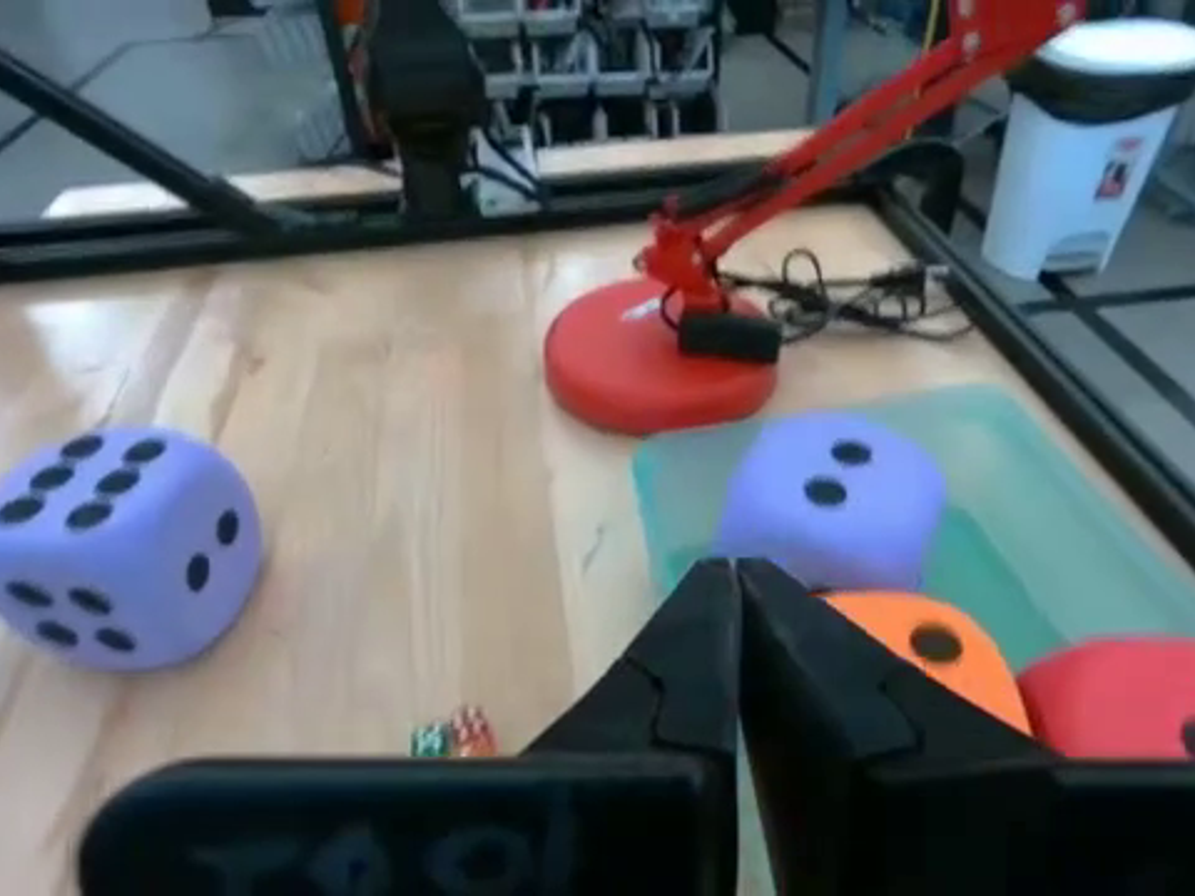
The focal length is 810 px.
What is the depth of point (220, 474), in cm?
34.9
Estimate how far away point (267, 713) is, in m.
0.333
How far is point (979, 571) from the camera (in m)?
0.383
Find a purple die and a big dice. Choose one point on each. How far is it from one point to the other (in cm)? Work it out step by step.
Purple die: pixel (837, 489), depth: about 30.9 cm
Big dice: pixel (113, 543), depth: about 30.2 cm
Difference across the image: about 27.6 cm
Depth difference = 30.9 - 30.2 = 0.7 cm
Total distance = sqrt(difference across the image^2 + depth difference^2) = sqrt(27.6^2 + 0.7^2) = 27.6 cm
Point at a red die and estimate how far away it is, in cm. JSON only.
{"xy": [1131, 698], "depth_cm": 23.5}
